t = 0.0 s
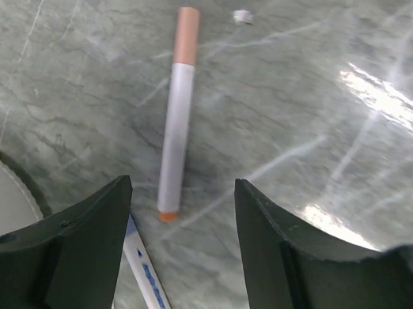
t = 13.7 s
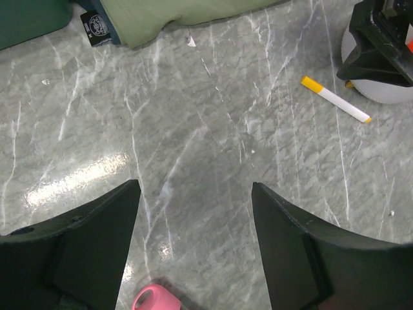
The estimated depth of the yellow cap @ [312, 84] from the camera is 0.35 metres.
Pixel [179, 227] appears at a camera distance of 0.30 metres.
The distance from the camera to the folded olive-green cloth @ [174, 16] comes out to 0.29 metres.
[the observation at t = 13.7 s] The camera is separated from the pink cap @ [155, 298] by 0.26 metres.
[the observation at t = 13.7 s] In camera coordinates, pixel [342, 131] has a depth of 0.37 metres.
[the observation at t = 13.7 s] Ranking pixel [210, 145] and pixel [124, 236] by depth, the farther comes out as pixel [210, 145].
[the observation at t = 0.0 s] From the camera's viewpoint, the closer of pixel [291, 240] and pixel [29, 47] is pixel [291, 240].
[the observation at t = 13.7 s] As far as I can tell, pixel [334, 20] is 0.38 metres from the camera.
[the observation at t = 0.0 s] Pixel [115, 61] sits 0.19 metres from the camera.
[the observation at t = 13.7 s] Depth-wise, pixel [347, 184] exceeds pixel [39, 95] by 0.09 metres.
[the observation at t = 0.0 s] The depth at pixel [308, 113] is 0.17 metres.
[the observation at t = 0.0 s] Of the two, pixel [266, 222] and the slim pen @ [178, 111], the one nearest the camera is pixel [266, 222].
